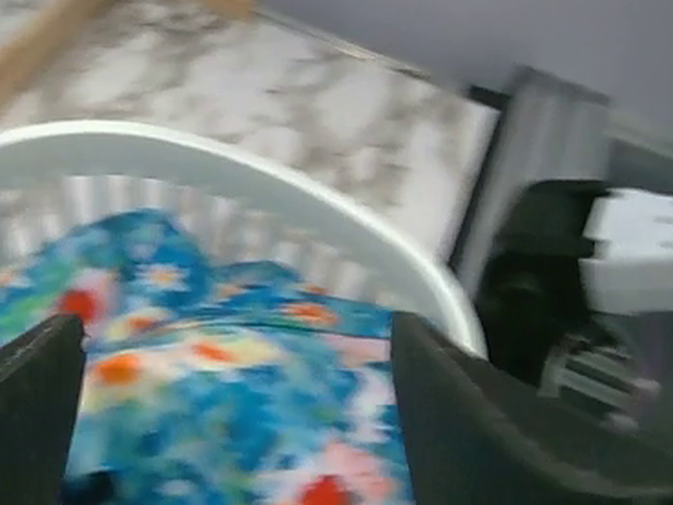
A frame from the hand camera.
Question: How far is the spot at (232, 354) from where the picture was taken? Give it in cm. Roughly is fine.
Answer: about 28cm

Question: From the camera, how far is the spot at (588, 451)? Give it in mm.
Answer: about 79mm

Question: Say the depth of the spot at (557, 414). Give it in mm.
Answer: about 93mm

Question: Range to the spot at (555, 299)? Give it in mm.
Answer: about 447mm

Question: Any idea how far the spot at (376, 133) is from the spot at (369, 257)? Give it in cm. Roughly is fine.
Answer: about 27cm

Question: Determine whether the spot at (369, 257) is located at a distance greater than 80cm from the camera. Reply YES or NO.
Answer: NO

